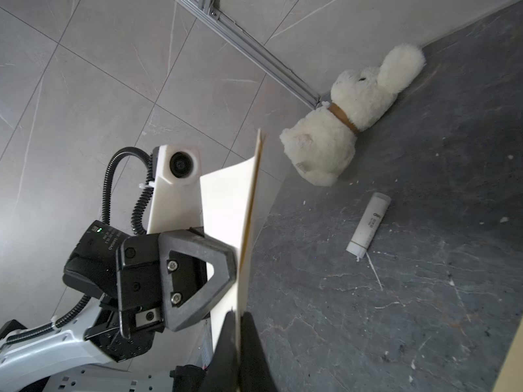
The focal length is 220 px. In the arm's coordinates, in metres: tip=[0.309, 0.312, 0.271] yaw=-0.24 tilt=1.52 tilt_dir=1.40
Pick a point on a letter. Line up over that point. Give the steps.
Letter: pixel (229, 210)
Where the gripper would land: below the picture
Offset right in the picture ~ 0.015 m
Offset up in the picture ~ 0.047 m
Picture right, in the arm's axes = (cos(yaw), sin(yaw)) = (cos(-0.24), sin(-0.24)) = (0.971, -0.238)
Picture up, in the arm's axes = (-sin(yaw), cos(yaw)) = (0.238, 0.971)
Move = offset right * picture right + offset up * picture up = 0.015 * (0.971, -0.238) + 0.047 * (0.238, 0.971) = (0.026, 0.042) m
New position = tip + move = (0.309, 0.312) + (0.026, 0.042) = (0.335, 0.354) m
Length of the move = sqrt(0.026**2 + 0.042**2) = 0.049 m
Already lined up (within 0.02 m)? 0.049 >= 0.02, so no
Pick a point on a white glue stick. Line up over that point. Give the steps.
White glue stick: pixel (368, 222)
Where the gripper would land: below the picture
Offset right in the picture ~ 0.017 m
Offset up in the picture ~ 0.208 m
Picture right, in the arm's axes = (cos(yaw), sin(yaw)) = (cos(-0.24), sin(-0.24)) = (0.971, -0.238)
Picture up, in the arm's axes = (-sin(yaw), cos(yaw)) = (0.238, 0.971)
Move = offset right * picture right + offset up * picture up = 0.017 * (0.971, -0.238) + 0.208 * (0.238, 0.971) = (0.066, 0.198) m
New position = tip + move = (0.309, 0.312) + (0.066, 0.198) = (0.375, 0.510) m
Length of the move = sqrt(0.066**2 + 0.198**2) = 0.209 m
Already lined up (within 0.02 m)? 0.209 >= 0.02, so no
